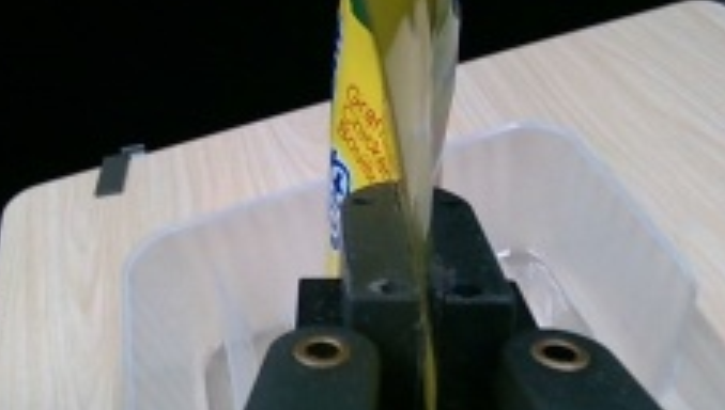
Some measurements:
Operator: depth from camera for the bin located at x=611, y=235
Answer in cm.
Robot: 33.8 cm
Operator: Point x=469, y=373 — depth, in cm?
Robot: 7.9 cm
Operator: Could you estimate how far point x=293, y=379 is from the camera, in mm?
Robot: 67 mm
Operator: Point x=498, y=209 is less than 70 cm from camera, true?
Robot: yes
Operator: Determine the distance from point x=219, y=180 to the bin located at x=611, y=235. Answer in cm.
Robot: 28.5 cm
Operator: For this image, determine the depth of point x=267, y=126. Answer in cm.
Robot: 55.1 cm
